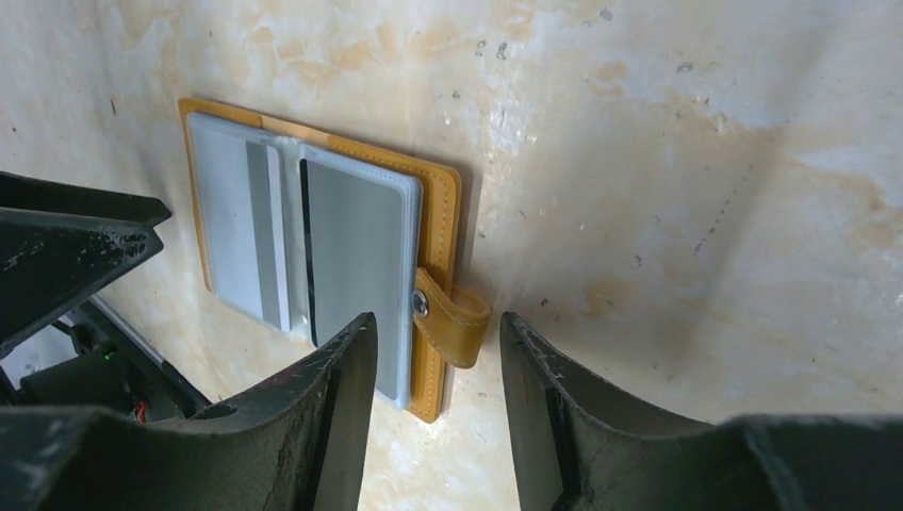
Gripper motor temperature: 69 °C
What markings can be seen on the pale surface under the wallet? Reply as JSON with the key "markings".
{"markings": "brownish stains and small dark specks"}
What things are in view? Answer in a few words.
An open tan card wallet, black gripper fingers, a stained pale surface, dark equipment
Relative to the hand, does the pale blue card seen at (225, 214) fall on the left or right?
Easy: left.
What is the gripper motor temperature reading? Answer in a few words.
69 °C
Side offset from my fingertips to the grey card seen at (358, 244)? A rough figure will do.
Something like 1 inch to the left.
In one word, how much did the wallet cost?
Unknown
